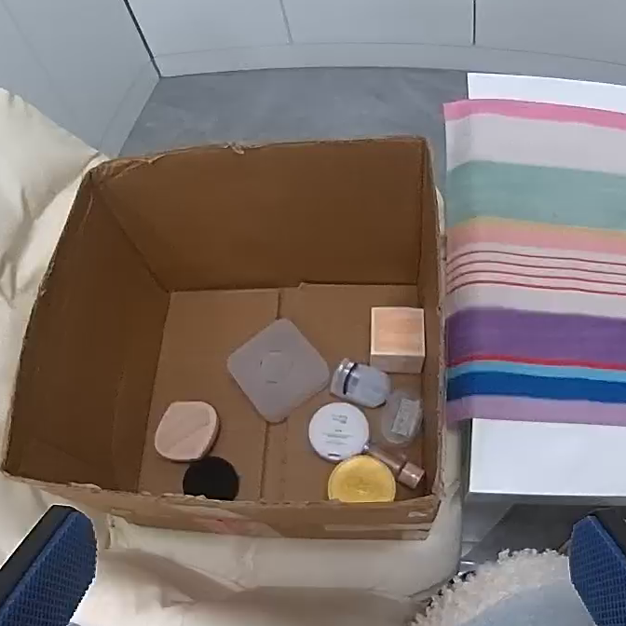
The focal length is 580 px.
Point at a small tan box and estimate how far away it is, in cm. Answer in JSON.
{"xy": [398, 338], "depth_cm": 53.5}
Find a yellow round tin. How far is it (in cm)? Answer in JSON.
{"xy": [360, 481], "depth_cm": 46.8}
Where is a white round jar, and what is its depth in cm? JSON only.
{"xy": [340, 429], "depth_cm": 53.1}
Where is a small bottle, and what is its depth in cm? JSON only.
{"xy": [359, 380], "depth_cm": 55.0}
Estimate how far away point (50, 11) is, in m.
1.003
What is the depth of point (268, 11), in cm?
126.1
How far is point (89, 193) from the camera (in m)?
0.460
